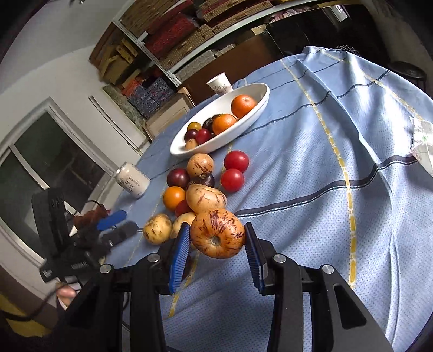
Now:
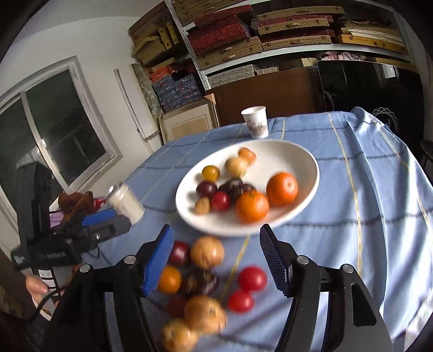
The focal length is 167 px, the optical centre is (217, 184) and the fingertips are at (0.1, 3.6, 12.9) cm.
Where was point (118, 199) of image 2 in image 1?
[125, 172]
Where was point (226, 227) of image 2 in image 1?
[210, 144]
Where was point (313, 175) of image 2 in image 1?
[265, 91]
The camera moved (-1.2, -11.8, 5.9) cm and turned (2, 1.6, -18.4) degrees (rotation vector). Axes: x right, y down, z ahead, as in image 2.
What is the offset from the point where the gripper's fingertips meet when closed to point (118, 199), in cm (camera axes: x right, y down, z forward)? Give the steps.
In image 1: (125, 172)
Lens distortion: too large to triangulate
Depth by eye ≈ 30.0 cm
Right of the camera ≈ -20.6 cm
Down from the camera ≈ 3.0 cm
From the fingertips = (right, down, depth) − fingertips = (-20.6, 3.0, 30.0) − (0.1, 3.6, 12.9) = (-20.7, -0.6, 17.1) cm
Between the fingers? no
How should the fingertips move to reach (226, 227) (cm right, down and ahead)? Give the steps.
In image 1: (210, 144)
Lens distortion: small
Without the rotation = (210, 144) rotated by (-2, -1.6, 18.4) degrees = (217, 149)
Shift in y = 149 − 227 = -78 px
Pixels from centre = 149 − 184 = -35 px
Depth = (focal length × move down − pixels from centre × move ahead) / shift = (167 × (-11.8) − (-35) × 5.9) / (-78) = (-1970.6 − (-206.5)) / (-78) = -1764.1 / (-78) = 22.6 cm
Right of the camera ≈ 1.3 cm
Down from the camera ≈ 6.0 cm
From the fingertips = (right, down, depth) − fingertips = (1.3, 6.0, 22.6) − (0.1, 3.6, 12.9) = (1.2, 2.4, 9.7) cm
Between the fingers? no
